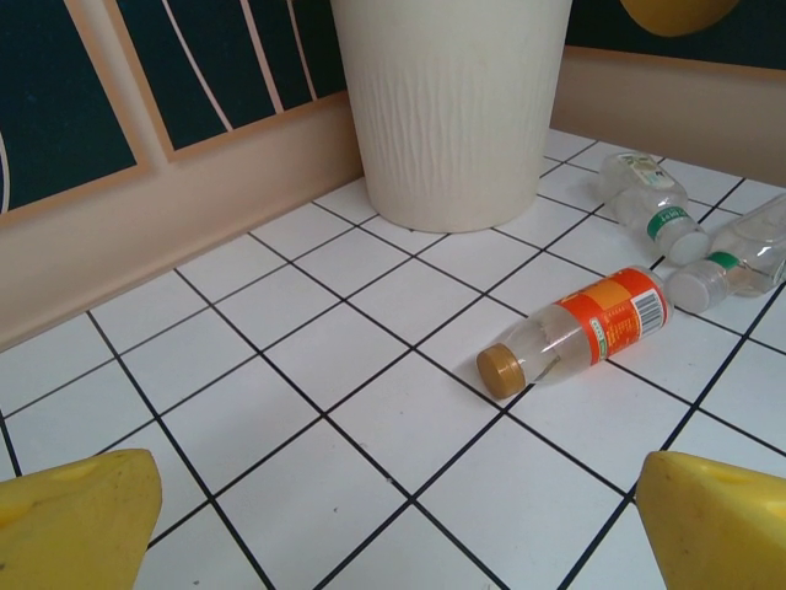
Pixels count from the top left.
the yellow cap seen at 498,363 L-R distance from jaws:
7.6 cm to the right.
left or right from the fingertips to the bottle seen at 598,320:
Right.
remaining gripper advance to the bottle seen at 598,320:
25.1 cm.
